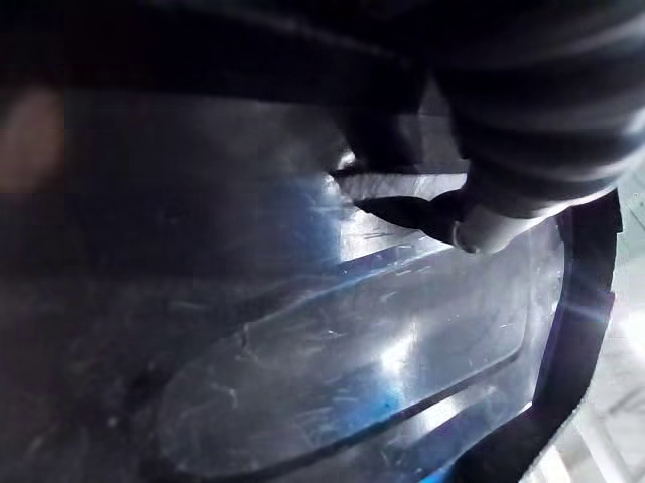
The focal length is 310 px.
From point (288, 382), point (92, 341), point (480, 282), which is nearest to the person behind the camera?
point (92, 341)

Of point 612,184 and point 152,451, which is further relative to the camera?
point 152,451

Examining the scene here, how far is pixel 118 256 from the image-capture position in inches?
2.98

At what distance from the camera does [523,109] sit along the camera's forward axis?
0.050 metres

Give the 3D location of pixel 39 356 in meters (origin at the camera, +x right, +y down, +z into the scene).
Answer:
(-0.067, 0.023, 0.072)

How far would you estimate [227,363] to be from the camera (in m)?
0.093

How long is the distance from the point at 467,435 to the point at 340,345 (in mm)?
89

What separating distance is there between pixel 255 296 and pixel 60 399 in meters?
0.052

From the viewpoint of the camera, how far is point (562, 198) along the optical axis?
5.6 cm

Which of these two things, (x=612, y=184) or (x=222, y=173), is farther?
(x=222, y=173)

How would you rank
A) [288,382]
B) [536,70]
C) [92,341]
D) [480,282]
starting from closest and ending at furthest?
1. [536,70]
2. [92,341]
3. [288,382]
4. [480,282]

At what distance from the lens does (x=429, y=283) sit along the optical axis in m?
0.123

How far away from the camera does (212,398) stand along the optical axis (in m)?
0.093

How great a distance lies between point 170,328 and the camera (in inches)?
3.32

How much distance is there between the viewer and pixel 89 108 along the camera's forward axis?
6.8 centimetres

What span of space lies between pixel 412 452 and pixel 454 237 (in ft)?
0.332

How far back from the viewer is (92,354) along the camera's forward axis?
3.04 inches

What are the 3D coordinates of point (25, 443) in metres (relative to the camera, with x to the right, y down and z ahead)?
(-0.074, 0.045, 0.075)

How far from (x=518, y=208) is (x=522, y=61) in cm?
2.7

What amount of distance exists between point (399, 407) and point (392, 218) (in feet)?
0.253

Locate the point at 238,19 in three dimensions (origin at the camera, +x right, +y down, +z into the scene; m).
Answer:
(-0.021, -0.057, 0.075)
